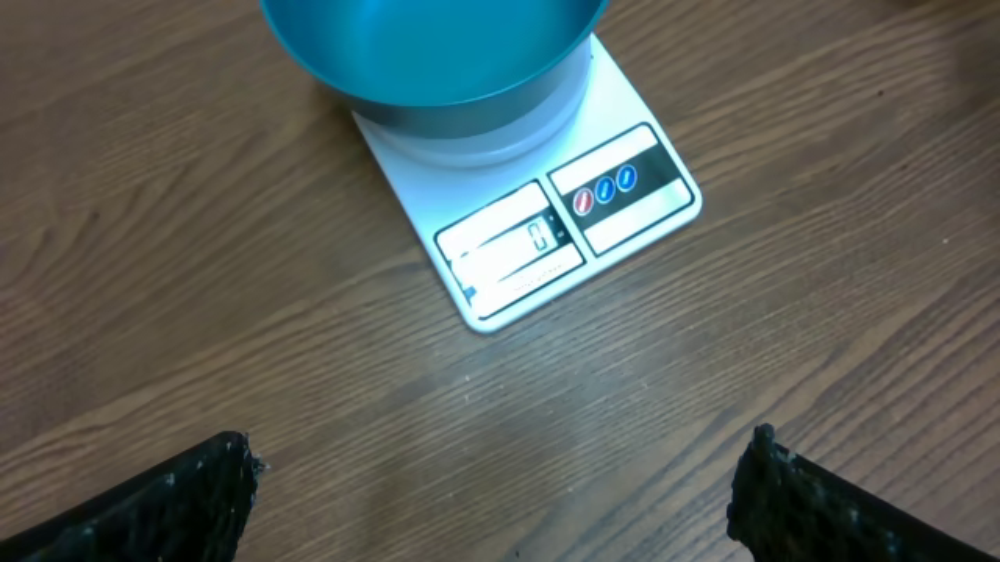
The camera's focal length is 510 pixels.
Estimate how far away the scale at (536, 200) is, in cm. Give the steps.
True size ~ 15.1 cm
Opposite edges: (416, 228), (645, 104)
Size in the image = sqrt((645 - 416)**2 + (228 - 104)**2) = 260 px
Distance = focal length * true size / size in the image = 510 * 15.1 / 260 = 29.6 cm
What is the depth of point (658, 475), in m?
0.27
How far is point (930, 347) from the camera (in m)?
0.28
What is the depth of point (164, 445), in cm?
27.9
